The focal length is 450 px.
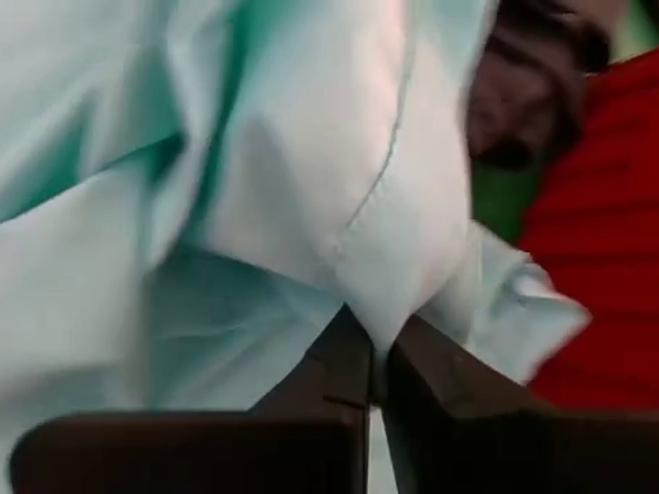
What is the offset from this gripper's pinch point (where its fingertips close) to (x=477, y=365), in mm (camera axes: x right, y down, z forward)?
(15, 0, -40)

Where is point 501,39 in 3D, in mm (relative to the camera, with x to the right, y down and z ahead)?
(91, -110, 235)

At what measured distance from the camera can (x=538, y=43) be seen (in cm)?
24.6

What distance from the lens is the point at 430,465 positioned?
0.216 ft

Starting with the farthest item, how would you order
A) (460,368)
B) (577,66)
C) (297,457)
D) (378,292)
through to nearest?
(577,66) → (378,292) → (460,368) → (297,457)

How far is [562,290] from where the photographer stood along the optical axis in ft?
0.80

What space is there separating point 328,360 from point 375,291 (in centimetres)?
2.8

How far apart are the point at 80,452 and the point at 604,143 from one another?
1.056ft

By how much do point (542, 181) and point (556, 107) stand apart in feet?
0.18

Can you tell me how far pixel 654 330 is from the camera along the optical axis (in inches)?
7.64

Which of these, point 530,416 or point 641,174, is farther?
point 641,174

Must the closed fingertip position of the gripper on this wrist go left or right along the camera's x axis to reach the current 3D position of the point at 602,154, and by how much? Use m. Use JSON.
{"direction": "right", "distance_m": 0.160}

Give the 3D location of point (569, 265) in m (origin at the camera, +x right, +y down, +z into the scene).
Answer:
(0.134, 0.010, 0.249)

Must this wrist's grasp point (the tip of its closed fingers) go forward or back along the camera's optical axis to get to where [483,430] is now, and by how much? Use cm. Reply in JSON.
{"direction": "back", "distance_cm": 5.9}

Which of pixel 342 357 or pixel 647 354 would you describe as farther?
pixel 647 354

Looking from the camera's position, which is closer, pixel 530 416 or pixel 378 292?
pixel 530 416

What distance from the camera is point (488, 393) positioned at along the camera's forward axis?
0.06 m

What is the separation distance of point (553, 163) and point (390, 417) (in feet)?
0.91

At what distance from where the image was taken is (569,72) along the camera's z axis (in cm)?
26.0

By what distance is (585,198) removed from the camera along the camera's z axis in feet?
0.87

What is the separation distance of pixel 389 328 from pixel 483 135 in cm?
17.3

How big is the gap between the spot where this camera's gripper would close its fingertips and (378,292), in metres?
0.02

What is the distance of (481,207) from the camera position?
283mm

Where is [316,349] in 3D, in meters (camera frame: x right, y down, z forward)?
(-0.002, 0.017, 0.075)

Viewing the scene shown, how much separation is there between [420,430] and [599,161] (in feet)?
0.88

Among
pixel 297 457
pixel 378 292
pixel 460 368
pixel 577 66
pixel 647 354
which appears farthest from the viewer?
pixel 577 66

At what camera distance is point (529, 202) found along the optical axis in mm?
305
